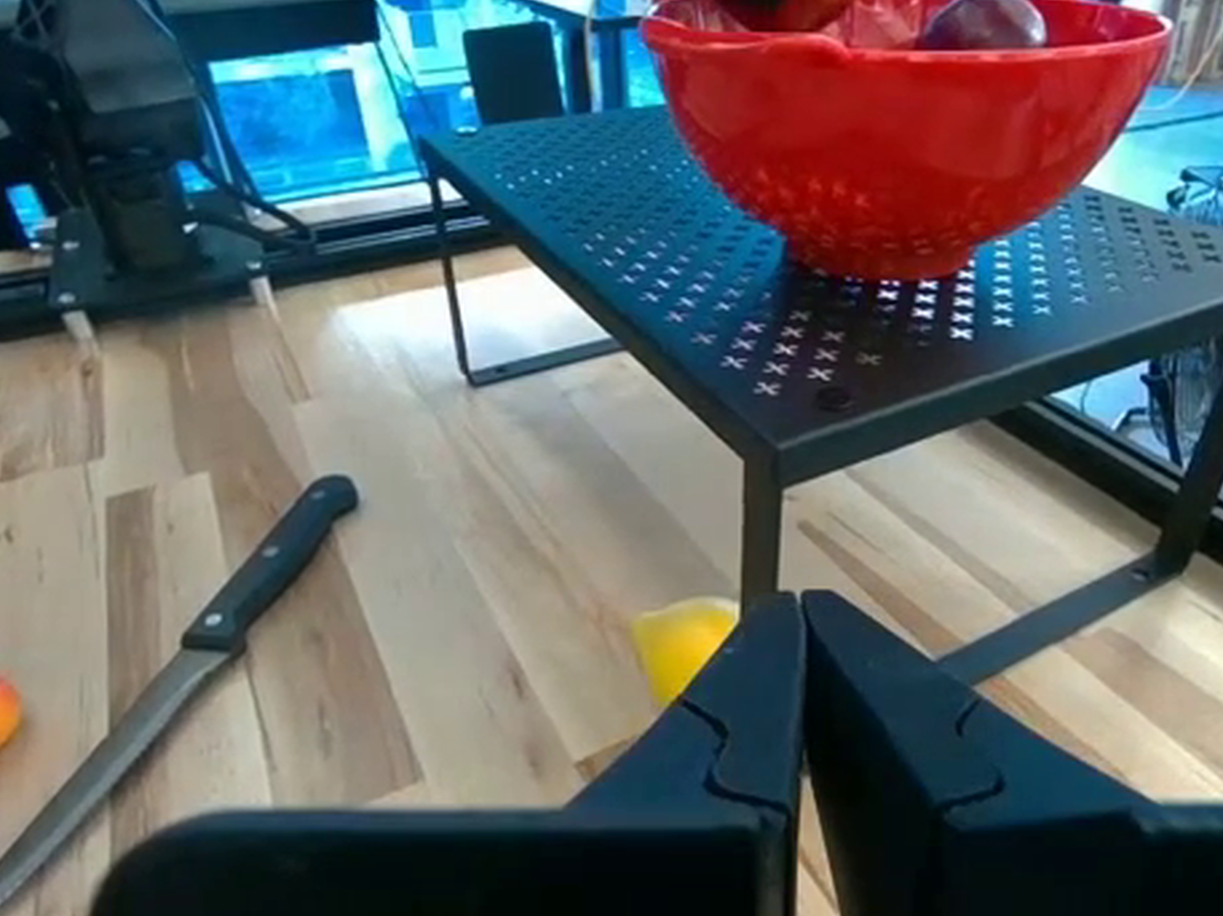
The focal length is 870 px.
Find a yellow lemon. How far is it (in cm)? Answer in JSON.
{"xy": [686, 630], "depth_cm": 29.0}
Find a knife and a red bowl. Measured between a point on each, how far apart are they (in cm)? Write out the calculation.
Knife: pixel (215, 641), depth: about 31.8 cm
Red bowl: pixel (892, 151), depth: about 21.3 cm
Gap in the image plane: about 26.9 cm
Depth gap = 31.8 - 21.3 = 10.5 cm
Distance = sqrt(gap in the image plane^2 + depth gap^2) = sqrt(26.9^2 + 10.5^2) = 28.9 cm
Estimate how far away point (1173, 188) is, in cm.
325.6
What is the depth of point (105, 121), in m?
0.495
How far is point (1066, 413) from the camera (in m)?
0.439
